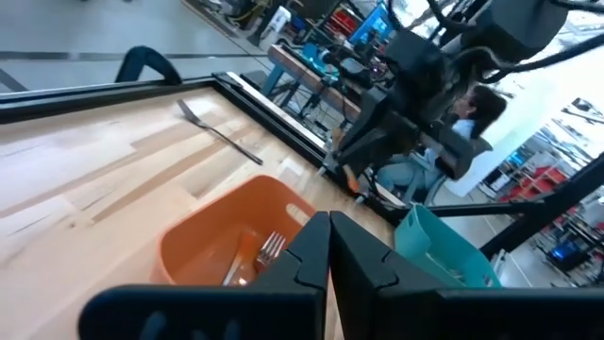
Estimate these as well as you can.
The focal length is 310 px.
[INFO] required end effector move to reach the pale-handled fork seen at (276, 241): Left: 1.8 inches / down: 6.0 inches / forward: 9.0 inches
